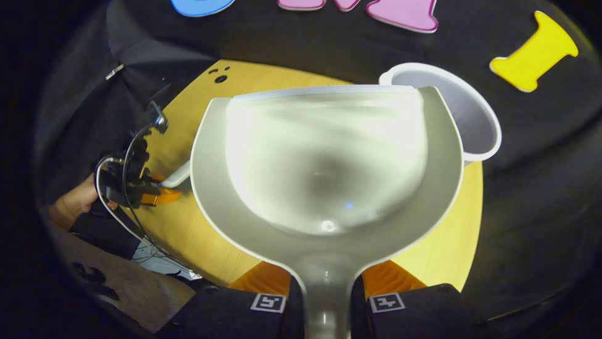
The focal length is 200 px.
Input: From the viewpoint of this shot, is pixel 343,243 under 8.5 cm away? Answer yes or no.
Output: No.
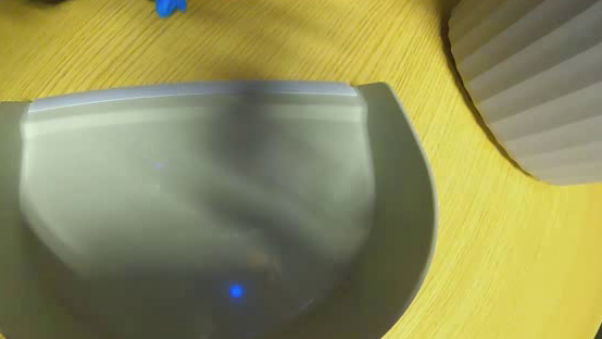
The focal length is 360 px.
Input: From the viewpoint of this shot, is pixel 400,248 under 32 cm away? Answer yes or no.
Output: Yes.
